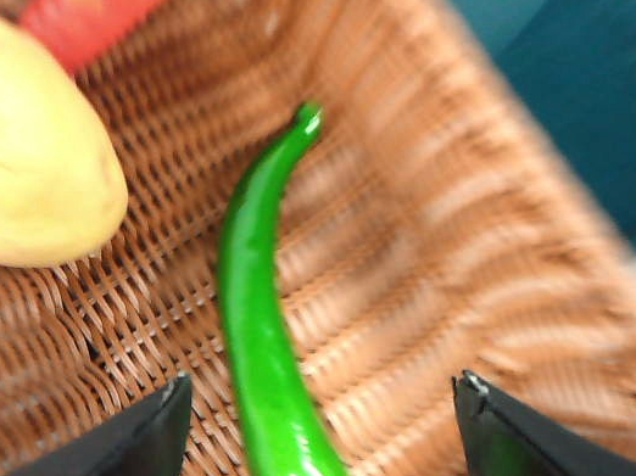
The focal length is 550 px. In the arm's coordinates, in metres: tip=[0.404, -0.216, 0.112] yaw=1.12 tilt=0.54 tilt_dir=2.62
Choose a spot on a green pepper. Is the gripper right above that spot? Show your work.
Green pepper: pixel (268, 352)
Where the gripper would land: (317, 387)
Offset right in the picture ≈ -0.018 m
Offset up in the picture ≈ 0.012 m
Picture right, in the arm's axes = (cos(yaw), sin(yaw)) = (cos(1.12), sin(1.12)) = (0.436, 0.900)
Picture up, in the arm's axes = (-sin(yaw), cos(yaw)) = (-0.900, 0.436)
Move = offset right * picture right + offset up * picture up = -0.018 * (0.436, 0.900) + 0.012 * (-0.900, 0.436) = (-0.019, -0.011) m
New position = tip + move = (0.404, -0.216) + (-0.019, -0.011) = (0.385, -0.227) m
Length of the move = sqrt((-0.019)^2 + (-0.011)^2) = 0.022 m
Lined up (within 0.02 m)? 0.022 >= 0.02, so no
